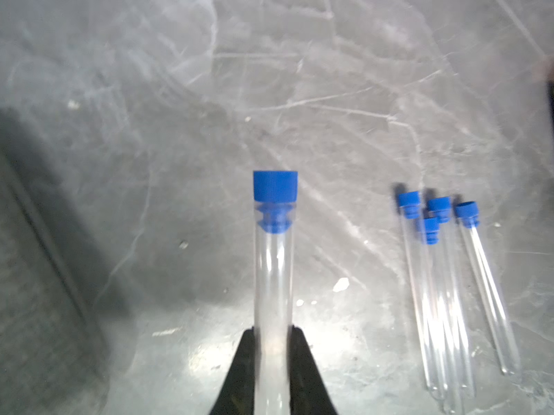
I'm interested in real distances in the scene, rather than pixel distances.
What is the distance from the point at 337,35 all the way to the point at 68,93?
0.650ft

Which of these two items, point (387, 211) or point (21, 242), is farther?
point (387, 211)

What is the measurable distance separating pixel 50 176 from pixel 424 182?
275 millimetres

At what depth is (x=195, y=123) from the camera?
0.528 ft

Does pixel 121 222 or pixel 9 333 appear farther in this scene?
pixel 121 222

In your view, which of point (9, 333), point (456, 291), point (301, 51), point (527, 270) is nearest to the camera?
point (9, 333)

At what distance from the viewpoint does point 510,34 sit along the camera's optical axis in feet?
0.82

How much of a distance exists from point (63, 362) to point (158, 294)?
4.9 cm

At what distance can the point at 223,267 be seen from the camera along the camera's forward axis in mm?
159

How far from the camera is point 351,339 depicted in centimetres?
18.0

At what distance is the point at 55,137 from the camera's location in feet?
0.46

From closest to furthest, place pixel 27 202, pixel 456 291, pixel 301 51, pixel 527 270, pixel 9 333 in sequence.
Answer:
1. pixel 9 333
2. pixel 27 202
3. pixel 301 51
4. pixel 456 291
5. pixel 527 270

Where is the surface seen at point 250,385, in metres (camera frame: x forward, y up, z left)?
(0.067, -0.048, 0.008)

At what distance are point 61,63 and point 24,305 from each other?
13.2 cm

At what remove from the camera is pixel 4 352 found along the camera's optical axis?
0.10 m

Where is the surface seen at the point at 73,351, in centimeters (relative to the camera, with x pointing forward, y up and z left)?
(11.2, -6.5, 9.8)

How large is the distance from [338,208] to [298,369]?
129 mm

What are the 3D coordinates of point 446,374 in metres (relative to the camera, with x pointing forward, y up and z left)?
(0.199, -0.135, -0.146)

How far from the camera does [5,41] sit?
137 mm

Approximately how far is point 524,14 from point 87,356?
479mm

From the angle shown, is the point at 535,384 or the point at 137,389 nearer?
the point at 137,389

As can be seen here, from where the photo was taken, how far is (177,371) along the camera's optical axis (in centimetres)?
14.8

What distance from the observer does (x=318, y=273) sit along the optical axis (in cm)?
17.6
